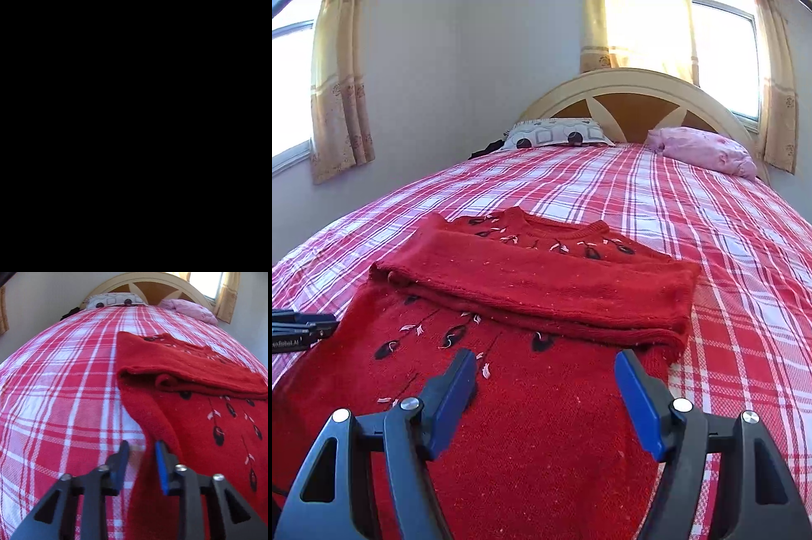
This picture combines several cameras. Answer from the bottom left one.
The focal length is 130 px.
In camera coordinates, the spot at [74, 409] has a depth of 5.9in.
A string stretched from the red knit sweater at pixel [218, 416] to the spot at [221, 462] would measure 2.7in.
Of the spot at [148, 320] and the red knit sweater at pixel [218, 416], the one farther from the camera is the spot at [148, 320].
